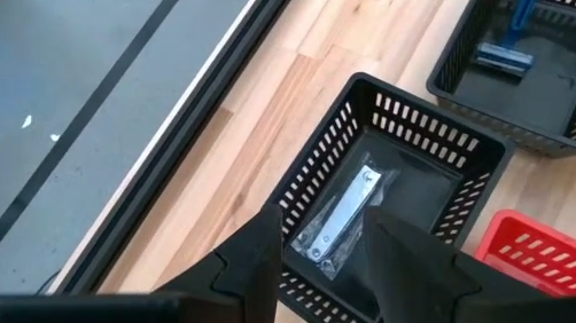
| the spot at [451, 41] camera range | 0.252 m. |
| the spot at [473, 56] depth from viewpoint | 0.295 m. |
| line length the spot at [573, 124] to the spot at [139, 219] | 0.346 m. |
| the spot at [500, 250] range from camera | 0.240 m. |
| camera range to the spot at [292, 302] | 0.222 m. |
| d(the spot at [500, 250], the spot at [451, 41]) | 0.143 m. |
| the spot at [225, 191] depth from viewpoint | 0.313 m. |
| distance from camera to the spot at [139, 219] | 0.316 m. |
